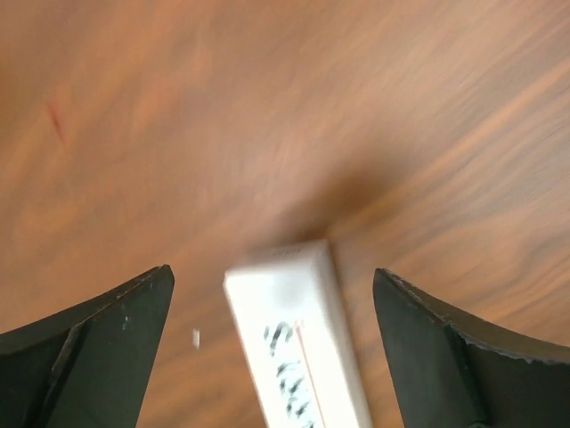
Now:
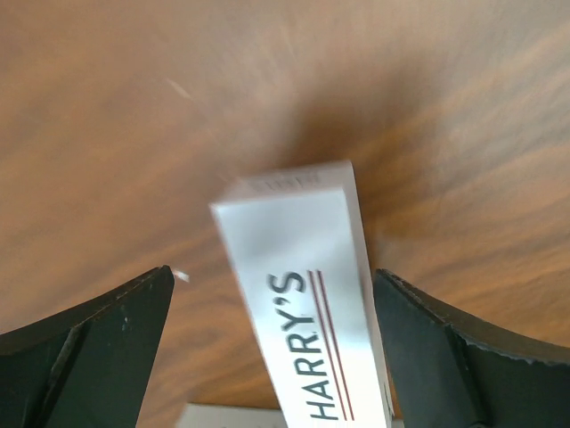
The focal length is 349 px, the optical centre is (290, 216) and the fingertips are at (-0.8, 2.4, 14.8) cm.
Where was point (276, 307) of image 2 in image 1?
[271, 355]
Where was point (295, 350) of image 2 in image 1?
[286, 394]
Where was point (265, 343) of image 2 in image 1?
[260, 387]
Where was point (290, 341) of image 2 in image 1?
[282, 386]
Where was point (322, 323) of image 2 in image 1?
[308, 367]
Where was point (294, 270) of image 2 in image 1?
[285, 320]
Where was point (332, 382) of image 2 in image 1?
[319, 421]
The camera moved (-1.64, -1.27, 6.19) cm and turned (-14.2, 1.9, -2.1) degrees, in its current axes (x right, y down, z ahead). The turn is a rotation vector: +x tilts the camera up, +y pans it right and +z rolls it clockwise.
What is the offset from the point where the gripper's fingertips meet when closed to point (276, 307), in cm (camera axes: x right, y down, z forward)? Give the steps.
In image 1: (271, 355)
Lens distortion: small
With the camera's turn undone = (271, 355) rotated by (14.2, -1.9, 2.1) degrees = (258, 261)
Disparity in y = 261 − 307 = -46 px
Pixels from centre = 261 − 216 = 45 px
Depth = (focal length × move down − pixels from centre × move ahead) / disparity = (349 × (-1.27) − 45 × 6.19) / (-46) = (-443.23 − 278.55) / (-46) = -721.78 / (-46) = 15.7 cm
Right of the camera = (x − centre x) × depth / focal length = (276 − 290) × 15.7 / 349 = -0.6 cm
Down from the camera = (y − centre y) × depth / focal length = (307 − 216) × 15.7 / 349 = 4.1 cm
From the fingertips = (right, down, depth) − fingertips = (-0.6, 4.1, 15.7) − (-0.8, 2.4, 14.8) = (0.2, 1.7, 0.9) cm
Between the fingers? maybe
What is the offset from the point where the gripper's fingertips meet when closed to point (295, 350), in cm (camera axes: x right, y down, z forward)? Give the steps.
In image 1: (286, 394)
Lens distortion: small
With the camera's turn undone = (286, 394) rotated by (14.2, -1.9, 2.1) degrees = (271, 295)
Disparity in y = 295 − 350 = -55 px
Pixels from centre = 295 − 216 = 79 px
Depth = (focal length × move down − pixels from centre × move ahead) / disparity = (349 × (-1.27) − 79 × 6.19) / (-55) = (-443.23 − 489.01) / (-55) = -932.24 / (-55) = 16.9 cm
Right of the camera = (x − centre x) × depth / focal length = (295 − 290) × 16.9 / 349 = 0.2 cm
Down from the camera = (y − centre y) × depth / focal length = (350 − 216) × 16.9 / 349 = 6.5 cm
From the fingertips = (right, down, depth) − fingertips = (0.2, 6.5, 16.9) − (-0.8, 2.4, 14.8) = (1.0, 4.1, 2.1) cm
Between the fingers? no
